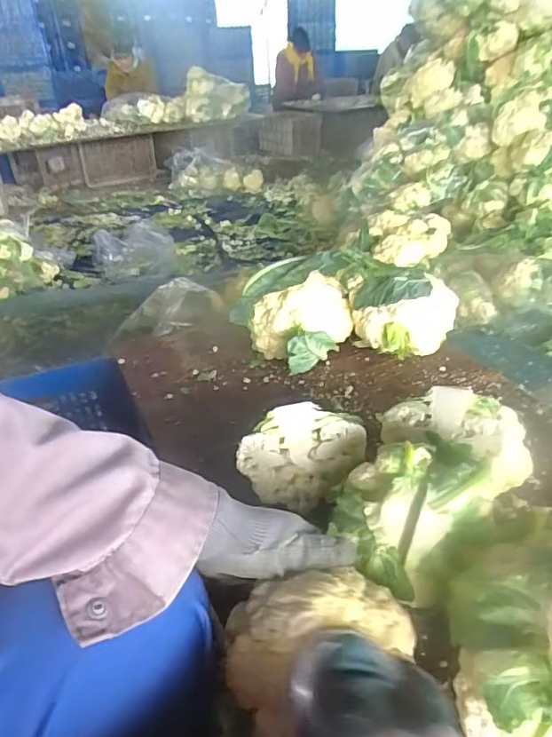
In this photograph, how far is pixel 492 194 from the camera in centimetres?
157.7

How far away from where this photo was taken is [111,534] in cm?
31.6

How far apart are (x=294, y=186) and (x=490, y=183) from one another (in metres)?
1.368

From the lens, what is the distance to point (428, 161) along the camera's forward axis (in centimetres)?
175.2

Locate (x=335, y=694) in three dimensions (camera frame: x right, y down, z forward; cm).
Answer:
(3.4, 18.5, 28.9)

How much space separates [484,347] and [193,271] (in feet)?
3.823

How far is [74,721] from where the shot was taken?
0.992ft

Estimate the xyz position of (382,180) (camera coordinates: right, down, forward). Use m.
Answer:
(0.380, -0.667, 1.808)

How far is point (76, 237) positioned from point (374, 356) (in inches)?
84.13

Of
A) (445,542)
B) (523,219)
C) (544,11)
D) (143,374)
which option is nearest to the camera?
(445,542)

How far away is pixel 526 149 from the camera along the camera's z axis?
1525 millimetres

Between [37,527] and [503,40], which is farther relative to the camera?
[503,40]

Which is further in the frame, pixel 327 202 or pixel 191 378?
pixel 327 202

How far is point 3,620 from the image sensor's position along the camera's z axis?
0.319 m

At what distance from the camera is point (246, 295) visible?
32.06 inches

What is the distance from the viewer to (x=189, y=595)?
355 mm

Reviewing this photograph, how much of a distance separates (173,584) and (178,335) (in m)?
0.643

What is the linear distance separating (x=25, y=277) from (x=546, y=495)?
191.7cm

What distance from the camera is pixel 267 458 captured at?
562 millimetres

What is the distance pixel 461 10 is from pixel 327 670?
2.068 meters

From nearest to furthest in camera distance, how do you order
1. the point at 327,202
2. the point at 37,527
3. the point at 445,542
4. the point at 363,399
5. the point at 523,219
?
the point at 37,527
the point at 445,542
the point at 363,399
the point at 523,219
the point at 327,202

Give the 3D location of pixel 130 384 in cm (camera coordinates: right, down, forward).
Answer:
(-23.2, 2.6, 81.0)

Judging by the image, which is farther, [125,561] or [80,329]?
[80,329]
